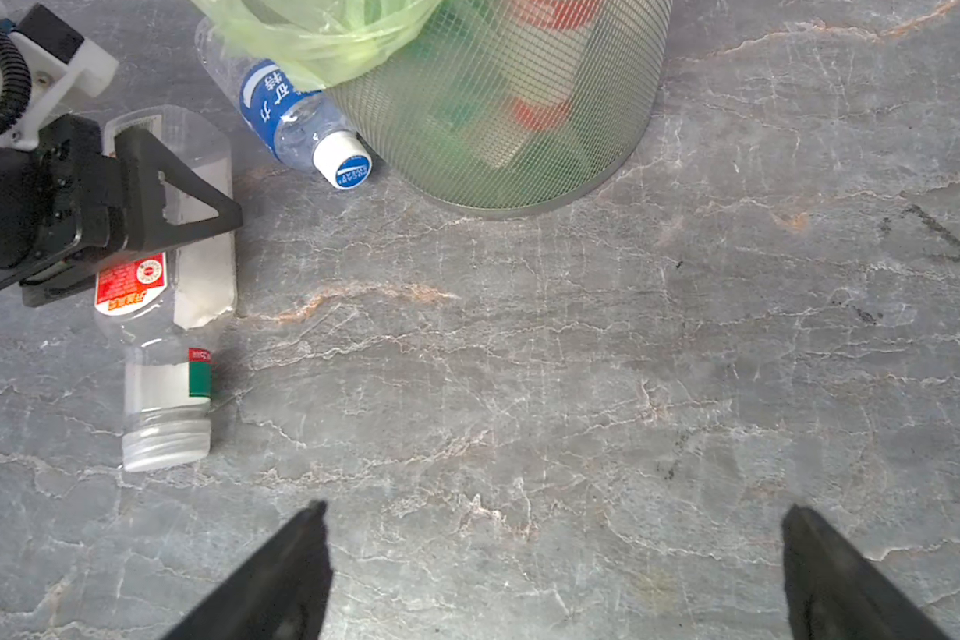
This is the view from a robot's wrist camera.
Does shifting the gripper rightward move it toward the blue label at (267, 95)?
No.
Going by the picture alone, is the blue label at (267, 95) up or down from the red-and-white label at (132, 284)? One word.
Up.
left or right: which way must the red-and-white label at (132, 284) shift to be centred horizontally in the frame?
Right.
